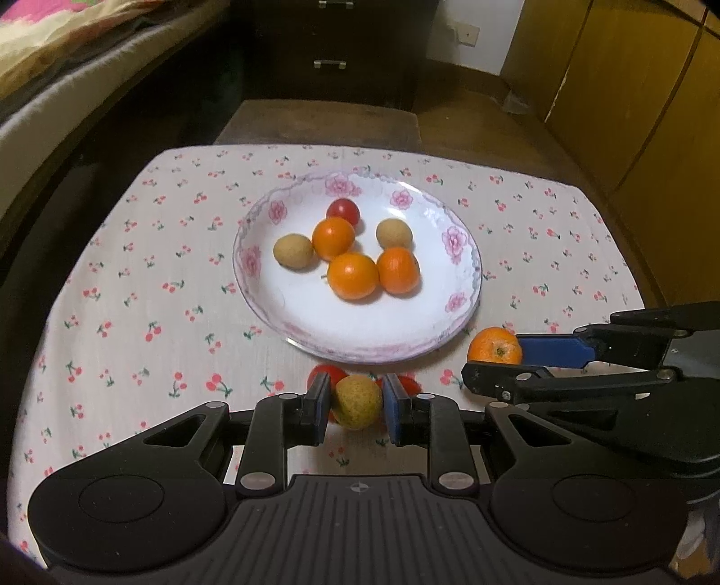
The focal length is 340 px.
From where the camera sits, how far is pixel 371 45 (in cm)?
75.1

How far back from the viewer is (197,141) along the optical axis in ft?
1.927

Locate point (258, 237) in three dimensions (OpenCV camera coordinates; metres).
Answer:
(-0.078, -0.051, 0.247)

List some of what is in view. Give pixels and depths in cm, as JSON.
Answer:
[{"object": "tan longan", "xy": [356, 402], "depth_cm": 14.3}]

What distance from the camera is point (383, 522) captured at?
5.0 centimetres

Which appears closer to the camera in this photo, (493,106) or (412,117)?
(412,117)

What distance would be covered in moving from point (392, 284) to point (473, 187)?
7.65 inches

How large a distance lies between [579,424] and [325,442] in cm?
15.0

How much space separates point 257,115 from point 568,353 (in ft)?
1.562

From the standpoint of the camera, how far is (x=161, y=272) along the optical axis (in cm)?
24.4

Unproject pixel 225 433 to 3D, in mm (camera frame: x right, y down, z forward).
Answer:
(-39, 38, 88)

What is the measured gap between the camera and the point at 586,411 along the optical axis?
0.289 ft

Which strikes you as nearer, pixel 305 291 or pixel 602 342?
pixel 602 342

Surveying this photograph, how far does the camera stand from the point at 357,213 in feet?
0.892

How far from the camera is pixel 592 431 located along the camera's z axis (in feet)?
0.253

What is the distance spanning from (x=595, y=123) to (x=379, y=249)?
88.6 cm

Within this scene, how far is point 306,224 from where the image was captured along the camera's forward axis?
280 mm

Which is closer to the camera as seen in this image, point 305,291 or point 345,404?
point 345,404
